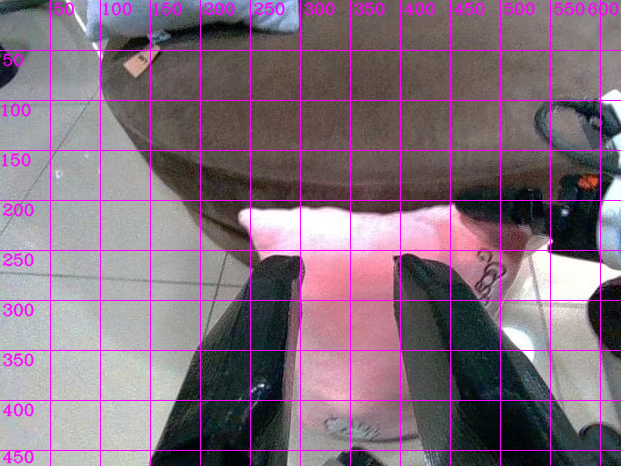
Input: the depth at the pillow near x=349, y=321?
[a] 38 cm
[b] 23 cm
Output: [a] 38 cm
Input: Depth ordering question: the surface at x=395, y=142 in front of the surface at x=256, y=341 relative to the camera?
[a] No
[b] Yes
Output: [a] No
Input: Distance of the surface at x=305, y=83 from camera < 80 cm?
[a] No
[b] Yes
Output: [b] Yes
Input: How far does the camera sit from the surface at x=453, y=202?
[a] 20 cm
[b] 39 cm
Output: [b] 39 cm
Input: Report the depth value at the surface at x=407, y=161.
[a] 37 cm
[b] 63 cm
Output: [a] 37 cm
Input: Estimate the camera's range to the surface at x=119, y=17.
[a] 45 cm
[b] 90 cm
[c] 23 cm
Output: [a] 45 cm
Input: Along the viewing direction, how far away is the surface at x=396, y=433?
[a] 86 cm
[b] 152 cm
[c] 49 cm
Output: [c] 49 cm
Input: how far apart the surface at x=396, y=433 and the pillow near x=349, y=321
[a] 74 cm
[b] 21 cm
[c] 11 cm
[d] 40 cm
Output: [b] 21 cm
